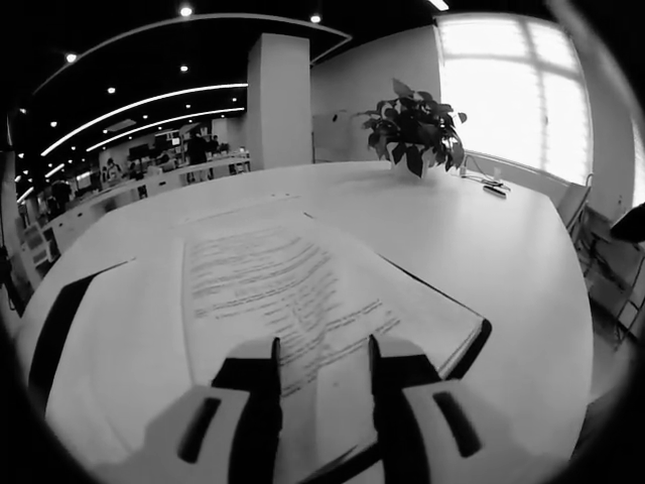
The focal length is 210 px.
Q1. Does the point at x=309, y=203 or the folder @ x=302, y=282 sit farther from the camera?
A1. The point at x=309, y=203

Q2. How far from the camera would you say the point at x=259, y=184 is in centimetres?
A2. 63.8 centimeters

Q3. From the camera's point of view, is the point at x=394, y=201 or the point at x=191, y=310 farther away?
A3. The point at x=394, y=201

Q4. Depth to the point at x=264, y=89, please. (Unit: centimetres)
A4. 208.6 centimeters

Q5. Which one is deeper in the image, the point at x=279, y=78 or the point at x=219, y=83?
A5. The point at x=219, y=83

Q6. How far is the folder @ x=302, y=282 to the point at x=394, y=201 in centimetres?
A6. 32.5 centimeters

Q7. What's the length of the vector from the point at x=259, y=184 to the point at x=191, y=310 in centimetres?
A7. 56.4 centimeters

